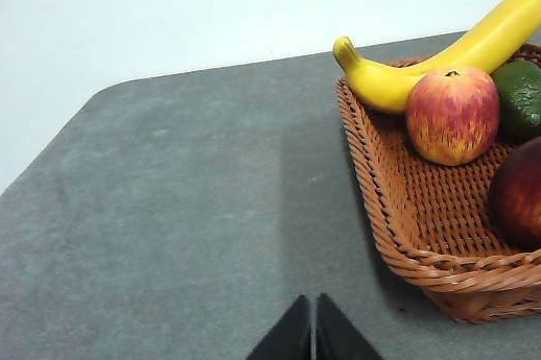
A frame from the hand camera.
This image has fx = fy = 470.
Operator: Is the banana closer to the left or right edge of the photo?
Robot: right
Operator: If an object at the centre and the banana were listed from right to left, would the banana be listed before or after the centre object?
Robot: before
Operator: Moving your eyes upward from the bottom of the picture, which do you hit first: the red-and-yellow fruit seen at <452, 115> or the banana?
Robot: the red-and-yellow fruit
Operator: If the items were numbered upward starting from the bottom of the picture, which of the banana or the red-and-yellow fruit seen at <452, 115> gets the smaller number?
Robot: the red-and-yellow fruit
